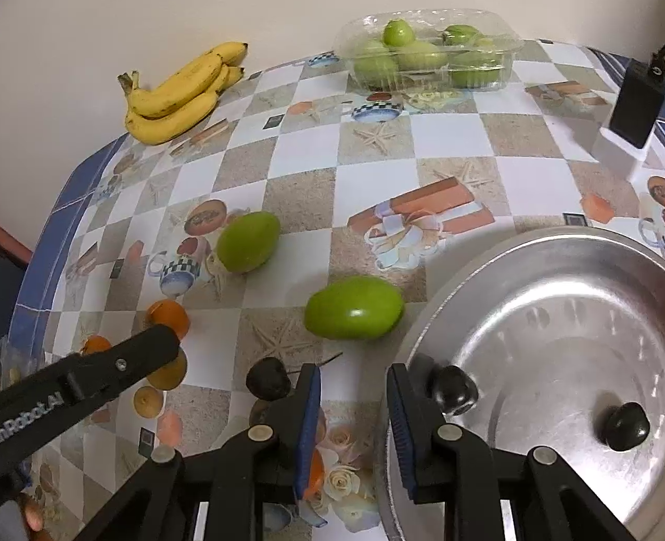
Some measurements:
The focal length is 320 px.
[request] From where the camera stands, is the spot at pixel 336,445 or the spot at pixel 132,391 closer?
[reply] the spot at pixel 336,445
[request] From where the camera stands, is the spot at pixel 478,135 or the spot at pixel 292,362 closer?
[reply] the spot at pixel 292,362
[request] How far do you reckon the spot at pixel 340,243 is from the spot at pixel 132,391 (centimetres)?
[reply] 22.4 centimeters
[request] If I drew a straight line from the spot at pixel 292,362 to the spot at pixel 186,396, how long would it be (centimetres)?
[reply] 9.5 centimeters
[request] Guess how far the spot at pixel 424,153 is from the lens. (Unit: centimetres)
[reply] 24.4 centimeters
